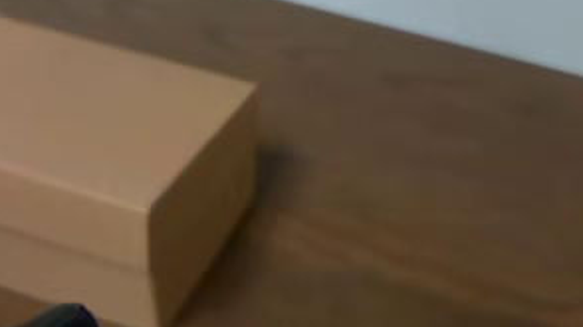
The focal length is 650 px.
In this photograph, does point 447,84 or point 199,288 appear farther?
point 447,84

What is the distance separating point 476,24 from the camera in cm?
66.2

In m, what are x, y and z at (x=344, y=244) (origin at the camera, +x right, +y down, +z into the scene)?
(0.038, 0.057, 0.457)

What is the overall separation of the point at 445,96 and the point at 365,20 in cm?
15.7

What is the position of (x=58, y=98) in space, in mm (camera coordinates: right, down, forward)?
(-132, -39, 396)

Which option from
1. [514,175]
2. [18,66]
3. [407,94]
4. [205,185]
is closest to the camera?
[205,185]

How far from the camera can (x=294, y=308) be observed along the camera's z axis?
1.365 ft

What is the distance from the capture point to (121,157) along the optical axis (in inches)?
14.05

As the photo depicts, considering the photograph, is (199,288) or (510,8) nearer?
(199,288)

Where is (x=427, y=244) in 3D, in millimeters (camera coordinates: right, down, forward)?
(99, 59, 460)

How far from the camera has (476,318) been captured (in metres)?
0.411

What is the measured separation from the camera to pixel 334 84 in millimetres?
611

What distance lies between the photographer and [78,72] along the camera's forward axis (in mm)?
420

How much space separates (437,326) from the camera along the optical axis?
1.333ft

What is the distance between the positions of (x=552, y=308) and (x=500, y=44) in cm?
33.9

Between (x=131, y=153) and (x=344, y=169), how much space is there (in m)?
0.202

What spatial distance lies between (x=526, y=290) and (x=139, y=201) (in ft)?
0.862

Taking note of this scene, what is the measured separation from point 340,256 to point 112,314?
14.6cm

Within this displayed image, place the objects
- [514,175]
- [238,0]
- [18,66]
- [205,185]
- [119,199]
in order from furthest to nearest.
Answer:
1. [238,0]
2. [514,175]
3. [18,66]
4. [205,185]
5. [119,199]

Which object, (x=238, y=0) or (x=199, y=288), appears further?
(x=238, y=0)

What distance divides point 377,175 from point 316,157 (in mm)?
52

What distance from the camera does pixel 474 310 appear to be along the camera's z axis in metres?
0.416

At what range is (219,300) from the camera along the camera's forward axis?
41.9 cm
